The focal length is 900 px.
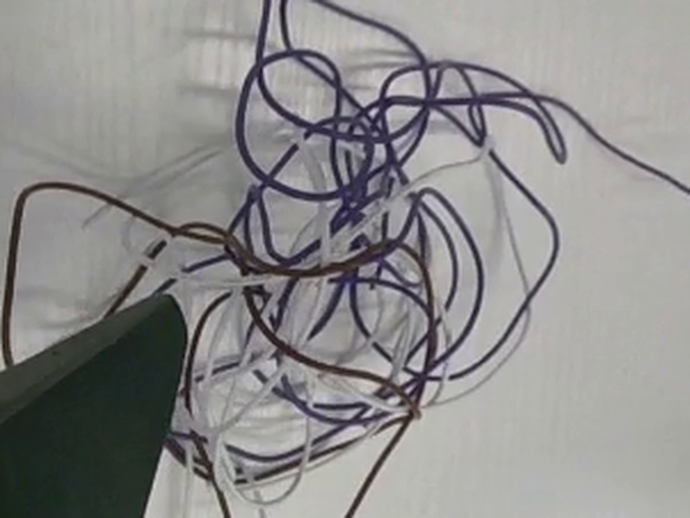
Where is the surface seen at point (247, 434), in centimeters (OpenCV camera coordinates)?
(-2.9, 5.4, 28.4)

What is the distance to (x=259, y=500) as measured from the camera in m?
0.291

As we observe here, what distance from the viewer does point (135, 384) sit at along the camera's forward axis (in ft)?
0.440

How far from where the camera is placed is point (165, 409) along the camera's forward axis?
148mm

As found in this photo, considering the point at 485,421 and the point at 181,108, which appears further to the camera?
the point at 485,421

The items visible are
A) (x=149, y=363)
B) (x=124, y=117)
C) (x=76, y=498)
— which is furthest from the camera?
(x=124, y=117)

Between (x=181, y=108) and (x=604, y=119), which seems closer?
(x=181, y=108)

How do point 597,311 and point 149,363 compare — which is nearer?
point 149,363

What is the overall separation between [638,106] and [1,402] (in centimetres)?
25.6

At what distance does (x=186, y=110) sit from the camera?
0.836 ft

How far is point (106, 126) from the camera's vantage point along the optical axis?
0.249 meters

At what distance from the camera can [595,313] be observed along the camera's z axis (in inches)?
12.60

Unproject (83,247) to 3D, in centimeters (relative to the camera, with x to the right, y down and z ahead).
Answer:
(-7.1, -0.3, 25.4)

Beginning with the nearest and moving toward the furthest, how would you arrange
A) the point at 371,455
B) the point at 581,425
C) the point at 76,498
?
1. the point at 76,498
2. the point at 371,455
3. the point at 581,425

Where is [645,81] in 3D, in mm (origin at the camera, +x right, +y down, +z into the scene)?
(106, -63, 305)

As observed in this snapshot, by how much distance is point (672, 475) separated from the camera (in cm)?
35.2

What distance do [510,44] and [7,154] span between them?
15.2 cm

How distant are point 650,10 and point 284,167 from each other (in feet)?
0.460

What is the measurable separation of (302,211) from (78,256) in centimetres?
6.4

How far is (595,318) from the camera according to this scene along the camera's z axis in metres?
0.320

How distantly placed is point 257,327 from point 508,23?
0.124 m

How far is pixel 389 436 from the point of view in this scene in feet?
0.990
